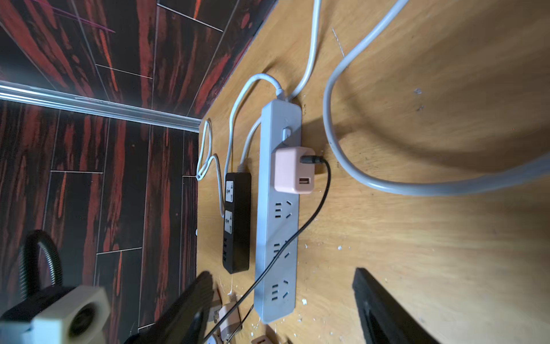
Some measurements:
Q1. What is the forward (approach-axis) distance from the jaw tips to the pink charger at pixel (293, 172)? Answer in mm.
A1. That'd be 92 mm.

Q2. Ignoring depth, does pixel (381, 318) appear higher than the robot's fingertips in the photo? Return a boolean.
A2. False.

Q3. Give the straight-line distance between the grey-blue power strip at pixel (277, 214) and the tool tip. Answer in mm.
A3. Looks like 110 mm.

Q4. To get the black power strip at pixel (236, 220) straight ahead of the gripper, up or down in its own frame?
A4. To aim directly at the black power strip at pixel (236, 220), the end effector must shift, in its own frame, down.

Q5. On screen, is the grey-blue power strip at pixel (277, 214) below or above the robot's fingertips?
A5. The grey-blue power strip at pixel (277, 214) appears above the robot's fingertips in the photo.

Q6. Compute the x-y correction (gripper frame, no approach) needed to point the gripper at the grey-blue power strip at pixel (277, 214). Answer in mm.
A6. It's 3 mm to the left and 43 mm down.

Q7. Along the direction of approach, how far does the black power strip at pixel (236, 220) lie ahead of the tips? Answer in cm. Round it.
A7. 19 cm or so.

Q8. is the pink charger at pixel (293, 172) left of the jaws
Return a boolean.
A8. False

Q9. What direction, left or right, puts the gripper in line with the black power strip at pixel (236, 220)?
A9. I'd say left.

